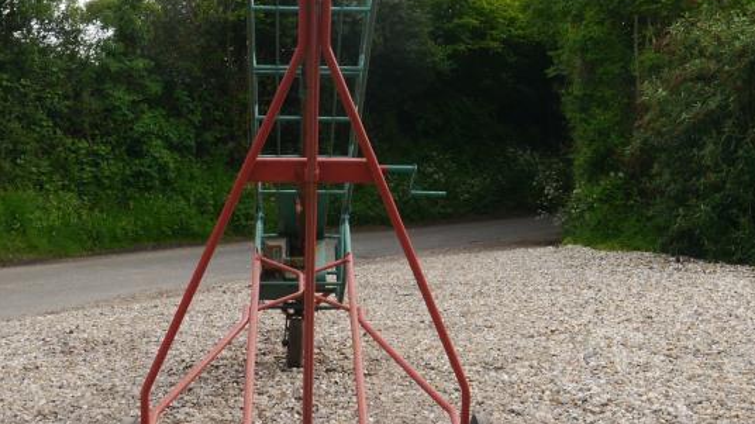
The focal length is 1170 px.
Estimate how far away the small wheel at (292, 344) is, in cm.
760.0
